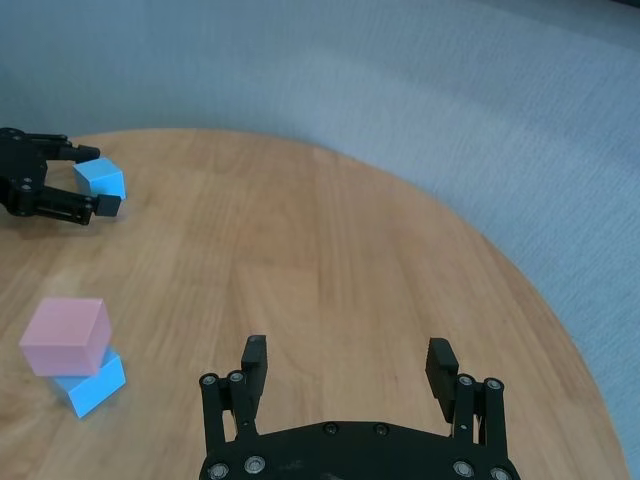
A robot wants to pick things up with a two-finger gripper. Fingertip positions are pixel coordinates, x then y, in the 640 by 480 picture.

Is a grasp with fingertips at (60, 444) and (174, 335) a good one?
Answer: No

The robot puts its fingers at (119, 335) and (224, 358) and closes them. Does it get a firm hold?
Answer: No

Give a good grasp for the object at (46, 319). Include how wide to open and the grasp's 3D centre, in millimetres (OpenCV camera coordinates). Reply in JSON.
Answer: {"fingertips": [[9, 388], [136, 338]], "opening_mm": 63, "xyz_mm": [-134, 66, 218]}

